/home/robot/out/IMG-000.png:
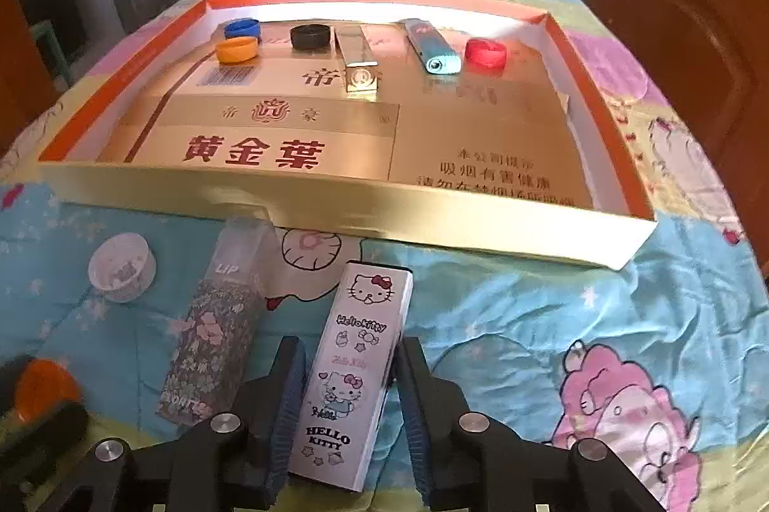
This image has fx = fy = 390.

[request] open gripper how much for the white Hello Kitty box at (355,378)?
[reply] 25 mm
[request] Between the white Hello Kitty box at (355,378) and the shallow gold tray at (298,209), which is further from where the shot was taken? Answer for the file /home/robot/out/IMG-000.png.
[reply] the shallow gold tray
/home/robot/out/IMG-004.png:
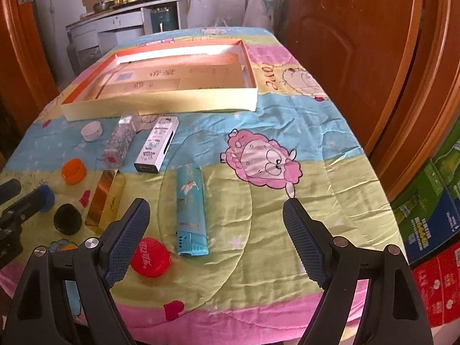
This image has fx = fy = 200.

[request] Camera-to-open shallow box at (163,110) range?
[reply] 257 mm
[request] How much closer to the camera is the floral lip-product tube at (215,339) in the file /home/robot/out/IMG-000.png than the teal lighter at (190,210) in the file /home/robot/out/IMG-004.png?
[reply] 32 mm
